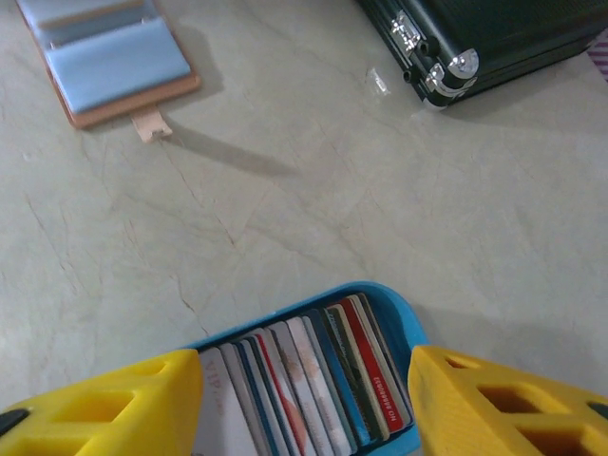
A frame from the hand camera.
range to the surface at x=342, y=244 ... 28.7 cm
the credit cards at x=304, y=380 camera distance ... 22.7 cm
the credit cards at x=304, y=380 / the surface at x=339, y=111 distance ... 22.0 cm
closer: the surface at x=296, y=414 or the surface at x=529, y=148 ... The surface at x=296, y=414
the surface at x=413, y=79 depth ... 32.3 cm
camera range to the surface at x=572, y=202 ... 33.4 cm
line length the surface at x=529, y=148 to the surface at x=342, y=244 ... 21.0 cm
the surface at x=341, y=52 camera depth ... 34.4 cm
